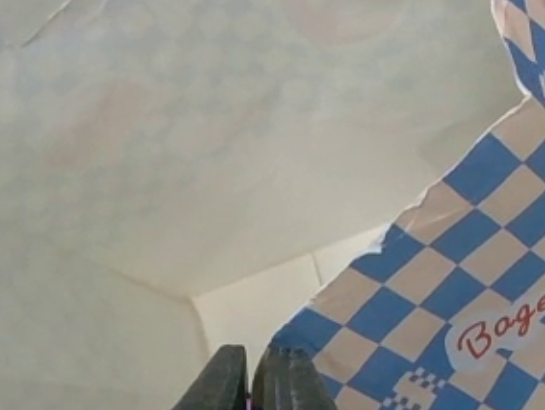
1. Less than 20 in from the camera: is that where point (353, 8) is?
yes
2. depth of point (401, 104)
I'd say 352 mm.
